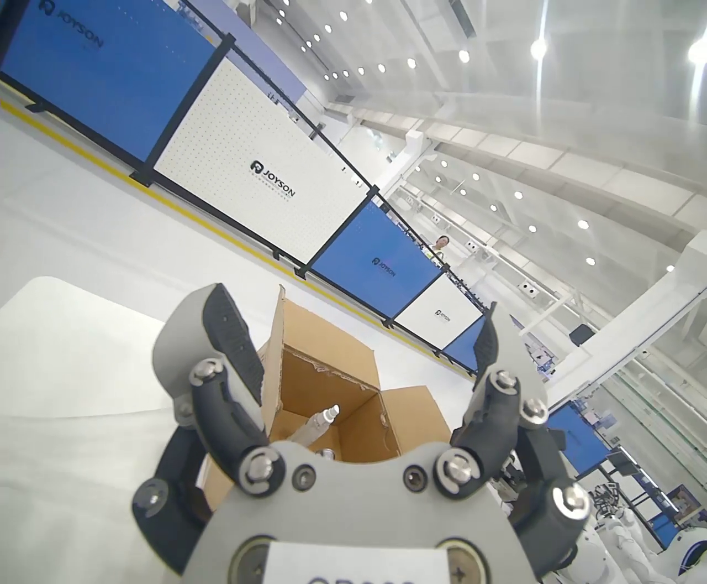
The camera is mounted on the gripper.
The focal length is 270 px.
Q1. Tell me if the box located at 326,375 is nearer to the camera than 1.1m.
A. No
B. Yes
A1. B. Yes

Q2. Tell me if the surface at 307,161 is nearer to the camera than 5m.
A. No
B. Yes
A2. B. Yes

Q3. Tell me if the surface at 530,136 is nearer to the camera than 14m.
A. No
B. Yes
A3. B. Yes

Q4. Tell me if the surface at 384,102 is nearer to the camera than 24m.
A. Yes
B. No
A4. A. Yes

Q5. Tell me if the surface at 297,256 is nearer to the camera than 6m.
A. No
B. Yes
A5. B. Yes

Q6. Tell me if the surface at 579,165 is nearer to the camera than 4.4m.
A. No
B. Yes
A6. A. No

